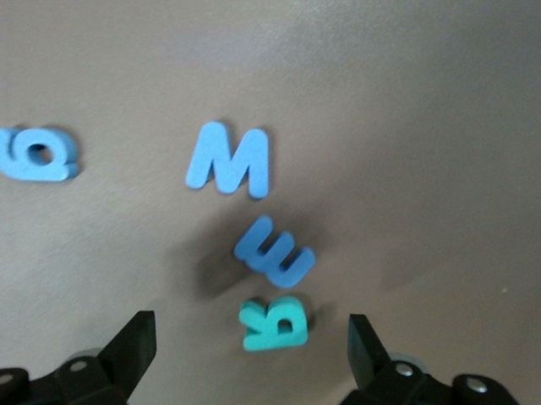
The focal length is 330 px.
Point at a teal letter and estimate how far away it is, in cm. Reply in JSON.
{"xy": [273, 324], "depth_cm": 16.8}
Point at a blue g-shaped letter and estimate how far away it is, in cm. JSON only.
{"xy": [35, 154], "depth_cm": 14.9}
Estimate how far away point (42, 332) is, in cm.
17.2
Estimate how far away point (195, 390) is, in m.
0.184
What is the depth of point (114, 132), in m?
0.151
